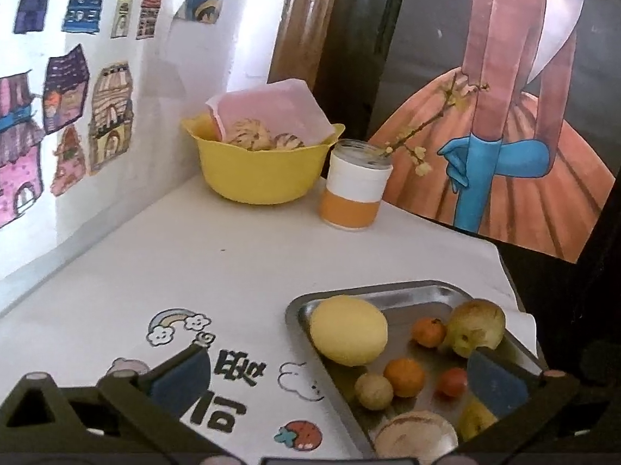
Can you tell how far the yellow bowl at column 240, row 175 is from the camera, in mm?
about 476 millimetres
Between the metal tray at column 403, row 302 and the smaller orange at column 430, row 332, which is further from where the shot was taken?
the metal tray
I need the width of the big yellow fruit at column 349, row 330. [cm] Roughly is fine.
about 6 centimetres
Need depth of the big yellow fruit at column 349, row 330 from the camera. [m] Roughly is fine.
about 0.29 metres
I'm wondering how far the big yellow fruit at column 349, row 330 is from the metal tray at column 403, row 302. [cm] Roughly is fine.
about 13 centimetres
